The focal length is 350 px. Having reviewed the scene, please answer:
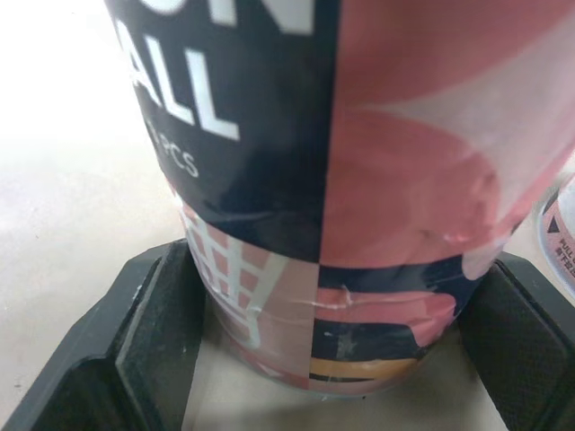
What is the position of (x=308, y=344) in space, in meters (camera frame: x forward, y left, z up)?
(0.064, -0.004, -0.024)

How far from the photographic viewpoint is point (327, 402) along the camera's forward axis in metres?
0.08

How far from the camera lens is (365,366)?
0.07 meters

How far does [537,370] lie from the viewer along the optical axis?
60 millimetres

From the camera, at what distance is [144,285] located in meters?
0.07

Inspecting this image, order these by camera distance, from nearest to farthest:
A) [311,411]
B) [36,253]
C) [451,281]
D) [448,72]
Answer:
[448,72] < [451,281] < [311,411] < [36,253]

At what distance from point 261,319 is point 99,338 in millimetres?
26

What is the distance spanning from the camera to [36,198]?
4.64 inches

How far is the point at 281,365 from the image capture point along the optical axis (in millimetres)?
72

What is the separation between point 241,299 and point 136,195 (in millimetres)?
76

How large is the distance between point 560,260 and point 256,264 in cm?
9.5

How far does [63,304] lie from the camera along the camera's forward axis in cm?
9.3

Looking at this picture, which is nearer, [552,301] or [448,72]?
[448,72]

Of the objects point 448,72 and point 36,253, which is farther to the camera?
point 36,253

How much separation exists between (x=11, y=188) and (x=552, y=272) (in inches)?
6.98

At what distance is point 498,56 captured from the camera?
0.03 metres

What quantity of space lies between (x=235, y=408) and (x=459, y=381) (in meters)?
0.05

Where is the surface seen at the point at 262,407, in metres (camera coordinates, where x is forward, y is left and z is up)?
(0.080, 0.006, -0.044)

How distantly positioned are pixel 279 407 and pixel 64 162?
0.11m

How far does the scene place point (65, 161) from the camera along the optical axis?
127mm

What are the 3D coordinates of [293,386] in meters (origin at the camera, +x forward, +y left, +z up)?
(0.080, -0.001, -0.039)

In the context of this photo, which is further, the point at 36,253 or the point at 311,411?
the point at 36,253

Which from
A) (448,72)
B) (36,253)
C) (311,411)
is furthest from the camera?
(36,253)
